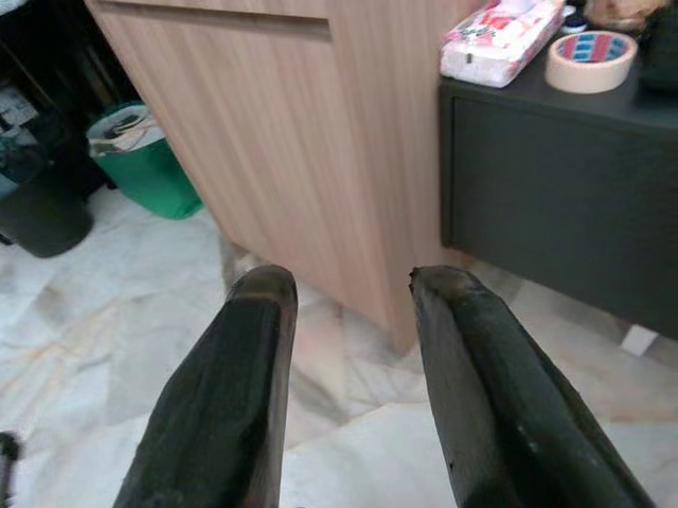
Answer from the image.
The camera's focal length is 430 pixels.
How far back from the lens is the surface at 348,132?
About 52.1 centimetres.

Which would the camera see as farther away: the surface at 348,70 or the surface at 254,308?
The surface at 348,70.

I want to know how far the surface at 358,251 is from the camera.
About 73.2 centimetres.

